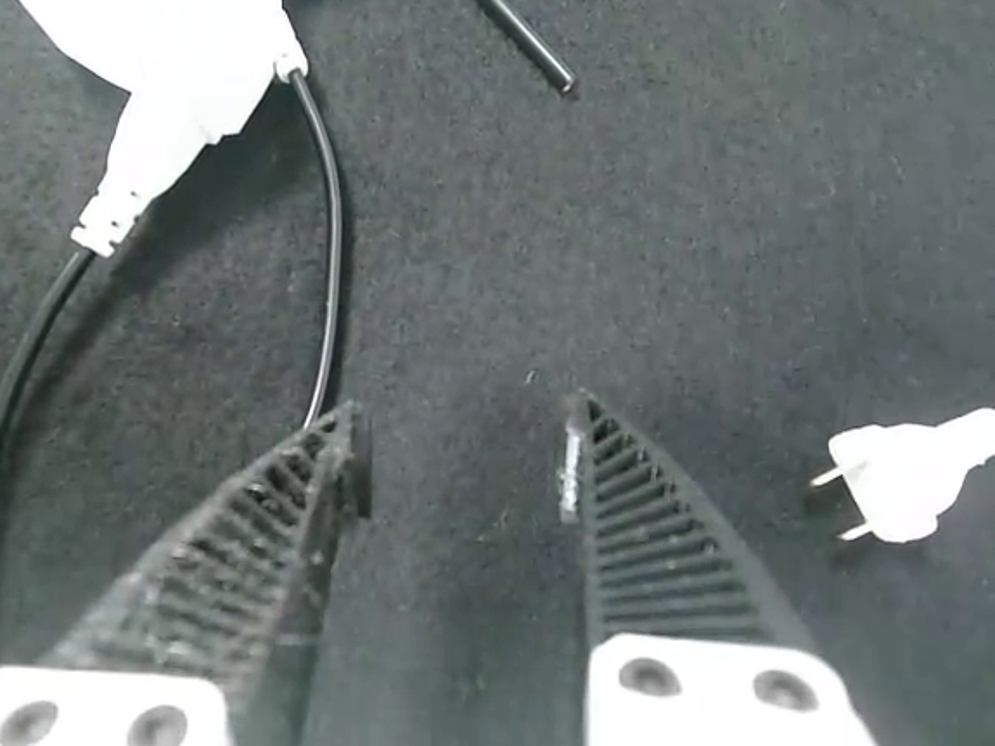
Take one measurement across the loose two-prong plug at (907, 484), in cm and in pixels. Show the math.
Real span ≈ 2.3 cm
Edges: (899, 424), (915, 539)
Span in the image = sqrt((915 - 899)^2 + (539 - 424)^2) = 116 px
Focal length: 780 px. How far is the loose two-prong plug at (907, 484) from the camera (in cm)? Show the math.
Depth = focal length * real span / span in the image = 780 * 2.3 / 116 = 15.5 cm
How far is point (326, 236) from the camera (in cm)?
17.3
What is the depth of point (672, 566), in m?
0.094
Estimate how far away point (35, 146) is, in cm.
17.3
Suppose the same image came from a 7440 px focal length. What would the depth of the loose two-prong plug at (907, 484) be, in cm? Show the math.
Depth = focal length * real span / span in the image = 7440 * 2.3 / 116 = 147.5 cm
